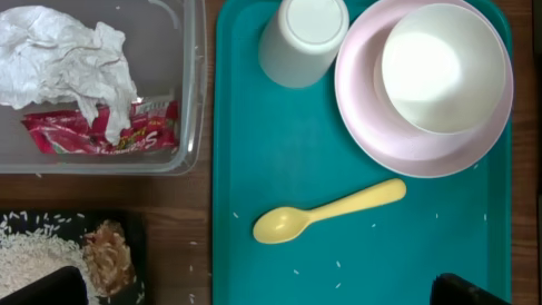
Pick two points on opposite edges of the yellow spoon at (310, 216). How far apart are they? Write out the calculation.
Actual size ≈ 15.6 cm
Endpoints: (254, 231), (404, 194)
Apparent size = √((404 − 254)² + (231 − 194)²) = 154 px
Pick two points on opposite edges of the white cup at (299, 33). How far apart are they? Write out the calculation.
Actual size ≈ 5.8 cm
Endpoints: (272, 18), (336, 54)
Apparent size = √((336 − 272)² + (54 − 18)²) = 73 px
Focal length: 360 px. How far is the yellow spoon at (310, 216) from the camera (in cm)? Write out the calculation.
Distance from the camera = focal length × actual size / apparent size = 360 × 15.6 / 154 = 36.5 cm
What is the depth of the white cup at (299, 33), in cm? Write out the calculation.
Distance from the camera = focal length × actual size / apparent size = 360 × 5.8 / 73 = 28.6 cm
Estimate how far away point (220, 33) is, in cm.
34.9
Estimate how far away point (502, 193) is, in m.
0.374
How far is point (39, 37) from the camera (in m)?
0.310
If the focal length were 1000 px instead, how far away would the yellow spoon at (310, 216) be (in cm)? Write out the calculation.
Distance from the camera = focal length × actual size / apparent size = 1000 × 15.6 / 154 = 101.3 cm
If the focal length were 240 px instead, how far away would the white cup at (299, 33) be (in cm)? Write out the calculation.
Distance from the camera = focal length × actual size / apparent size = 240 × 5.8 / 73 = 19.1 cm
